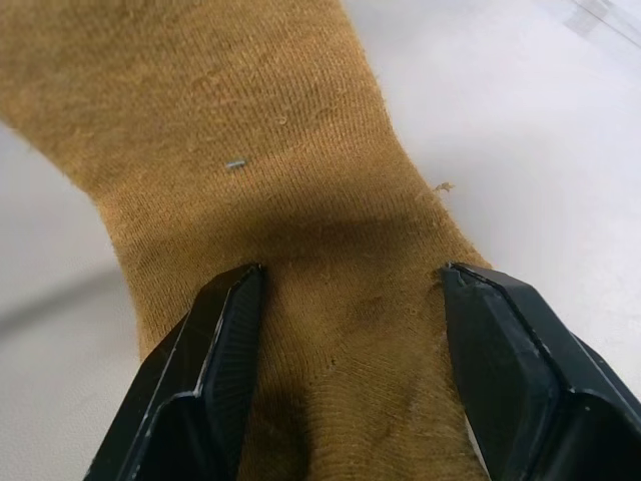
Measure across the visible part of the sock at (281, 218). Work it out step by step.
Actual size: about 7.7 cm
Edges: (134, 300), (402, 151)
Apparent size = sqrt((402 - 134)^2 + (300 - 151)^2) = 307 px
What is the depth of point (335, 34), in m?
0.088
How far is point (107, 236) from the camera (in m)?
0.095
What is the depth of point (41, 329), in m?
0.096
